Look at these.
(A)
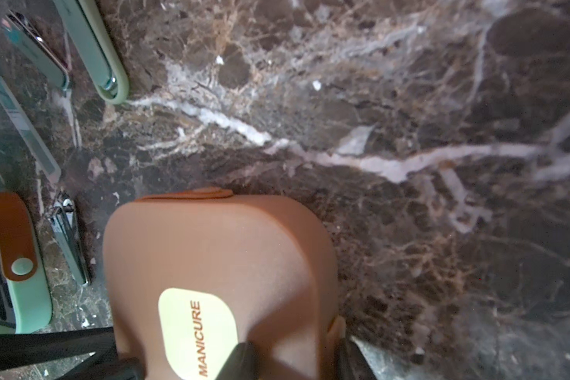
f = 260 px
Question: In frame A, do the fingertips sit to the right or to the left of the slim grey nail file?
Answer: right

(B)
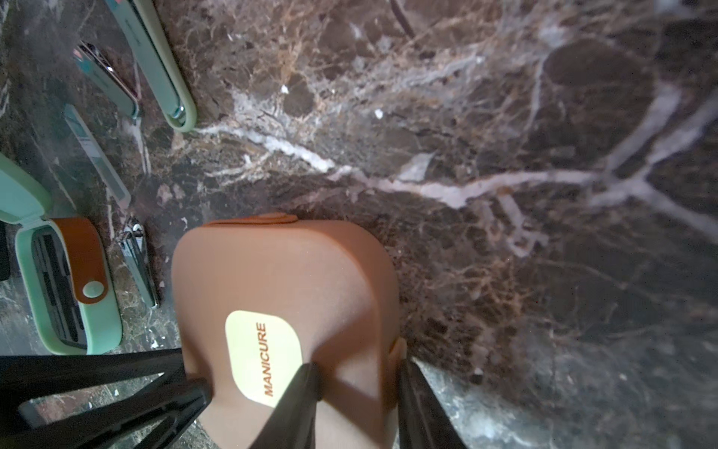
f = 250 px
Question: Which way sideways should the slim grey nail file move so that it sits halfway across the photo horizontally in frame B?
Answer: right

